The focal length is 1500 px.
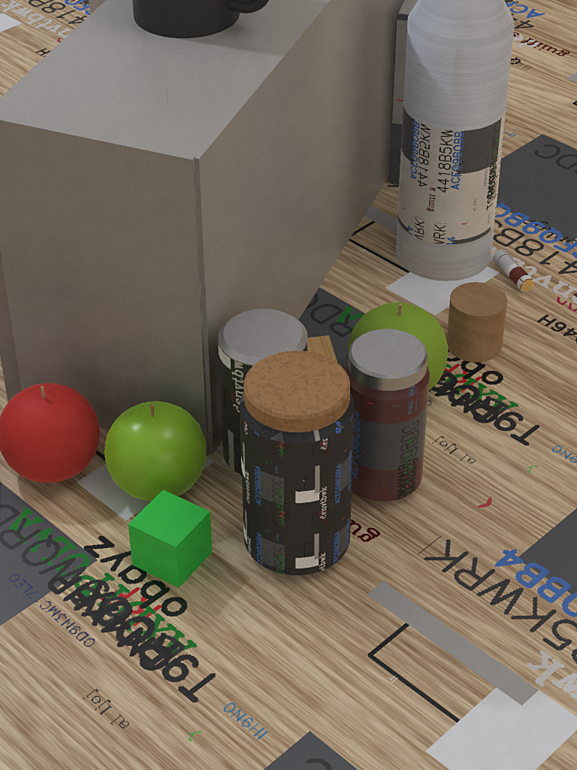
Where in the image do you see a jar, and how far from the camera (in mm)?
[297,462], 1000 mm

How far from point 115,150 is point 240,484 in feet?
0.921

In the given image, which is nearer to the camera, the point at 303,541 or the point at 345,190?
the point at 303,541

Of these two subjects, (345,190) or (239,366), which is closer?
(239,366)

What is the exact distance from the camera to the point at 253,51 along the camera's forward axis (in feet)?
3.679

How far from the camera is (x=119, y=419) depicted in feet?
3.661

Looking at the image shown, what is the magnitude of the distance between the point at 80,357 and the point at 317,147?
269 mm

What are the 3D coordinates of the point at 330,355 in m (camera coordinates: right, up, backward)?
(0.034, 0.024, -1.217)

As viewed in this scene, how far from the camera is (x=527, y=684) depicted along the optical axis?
1002 millimetres

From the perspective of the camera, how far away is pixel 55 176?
3.467 feet

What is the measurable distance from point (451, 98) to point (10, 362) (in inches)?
16.53

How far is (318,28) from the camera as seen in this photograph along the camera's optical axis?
1.177 meters

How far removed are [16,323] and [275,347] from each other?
21.8 cm

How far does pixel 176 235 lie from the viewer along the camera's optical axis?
104.9 cm

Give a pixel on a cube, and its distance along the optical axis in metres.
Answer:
(170, 538), 1.049 metres

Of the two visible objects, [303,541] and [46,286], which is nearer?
[303,541]

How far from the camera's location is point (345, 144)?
1320 millimetres

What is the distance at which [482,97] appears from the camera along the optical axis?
48.73 inches

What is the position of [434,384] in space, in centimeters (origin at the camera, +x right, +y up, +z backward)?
(11.8, 0.0, -120.6)
